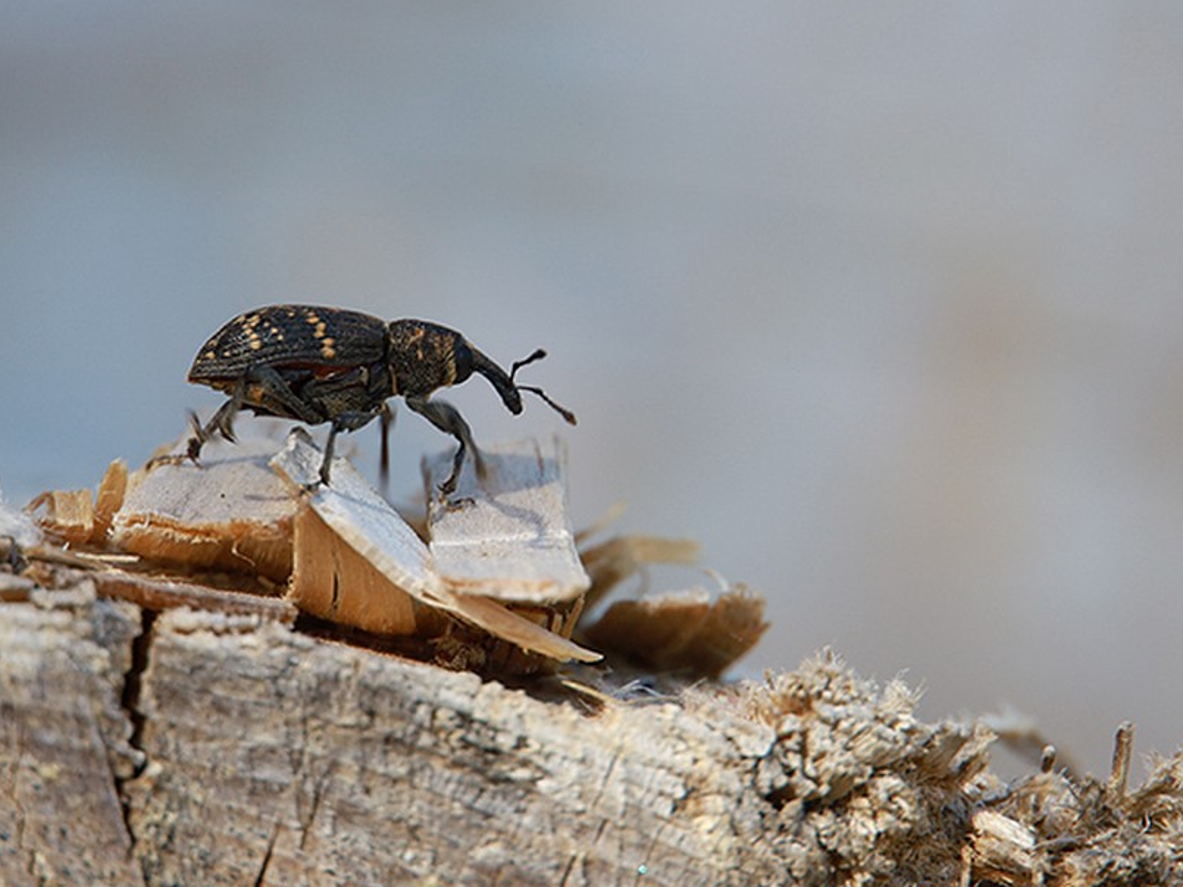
Operator: Looking at this picture, how long is the weevil seen at (346, 373) (millimetres)? A rough figure will do.
Robot: 15 millimetres
Operator: What size is the pale wood chip seen at (393, 560) along its longest edge (millimetres)? A rough figure will do.
Robot: 11 millimetres
Operator: Now find how far the weevil seen at (346, 373) is from the pale wood chip seen at (393, 560). [millimetres] A rough figure will do.
Robot: 20 millimetres
